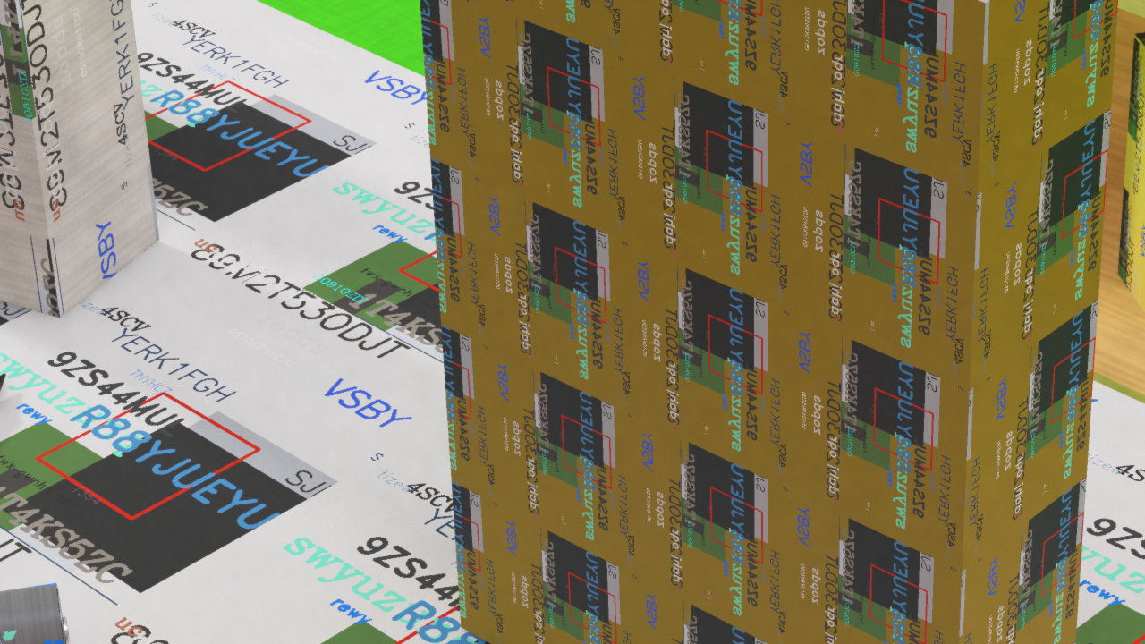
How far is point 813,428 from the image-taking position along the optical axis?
2.717 ft

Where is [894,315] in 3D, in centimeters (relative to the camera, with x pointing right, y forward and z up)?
(8.2, 78.9, 0.2)

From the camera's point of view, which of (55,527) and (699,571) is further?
(55,527)

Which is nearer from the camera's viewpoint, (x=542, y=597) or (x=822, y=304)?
(x=822, y=304)

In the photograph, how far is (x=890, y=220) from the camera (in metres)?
0.776

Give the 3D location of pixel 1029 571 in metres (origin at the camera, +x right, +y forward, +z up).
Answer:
(0.123, 0.840, -0.068)

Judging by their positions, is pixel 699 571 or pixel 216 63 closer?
pixel 699 571

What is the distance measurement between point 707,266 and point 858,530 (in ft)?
0.267

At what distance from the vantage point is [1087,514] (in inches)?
40.34

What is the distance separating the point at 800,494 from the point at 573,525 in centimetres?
9.9

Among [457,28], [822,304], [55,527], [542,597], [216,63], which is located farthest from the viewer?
[216,63]

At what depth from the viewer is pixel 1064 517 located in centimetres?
84.5

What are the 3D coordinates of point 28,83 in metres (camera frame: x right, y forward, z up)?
(-0.192, 1.099, 0.084)

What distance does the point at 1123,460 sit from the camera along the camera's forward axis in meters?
1.051

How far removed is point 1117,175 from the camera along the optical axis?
8.011 feet

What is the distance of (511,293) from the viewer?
0.894 meters

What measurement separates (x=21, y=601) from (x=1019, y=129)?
36.2cm

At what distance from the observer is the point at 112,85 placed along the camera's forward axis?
1145mm

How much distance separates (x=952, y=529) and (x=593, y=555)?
14.6 cm

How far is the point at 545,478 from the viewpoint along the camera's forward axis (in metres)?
0.920

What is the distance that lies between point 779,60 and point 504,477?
0.669 ft

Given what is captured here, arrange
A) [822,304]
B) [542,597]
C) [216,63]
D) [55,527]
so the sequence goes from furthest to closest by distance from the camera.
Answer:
1. [216,63]
2. [55,527]
3. [542,597]
4. [822,304]

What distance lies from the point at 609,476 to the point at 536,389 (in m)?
0.033
